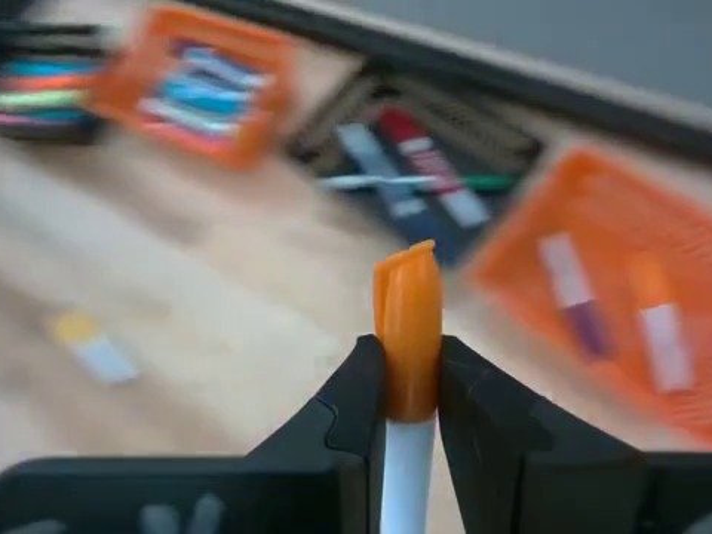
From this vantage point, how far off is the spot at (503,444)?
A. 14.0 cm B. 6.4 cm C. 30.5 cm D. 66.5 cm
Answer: B. 6.4 cm
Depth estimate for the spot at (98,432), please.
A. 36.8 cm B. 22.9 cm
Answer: A. 36.8 cm
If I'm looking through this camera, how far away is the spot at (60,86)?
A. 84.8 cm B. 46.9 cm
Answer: B. 46.9 cm
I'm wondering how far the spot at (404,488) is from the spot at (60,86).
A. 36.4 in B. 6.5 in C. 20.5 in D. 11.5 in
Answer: C. 20.5 in
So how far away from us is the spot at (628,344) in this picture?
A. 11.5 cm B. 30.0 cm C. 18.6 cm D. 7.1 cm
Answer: B. 30.0 cm
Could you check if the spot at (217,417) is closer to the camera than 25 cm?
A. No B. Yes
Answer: A. No
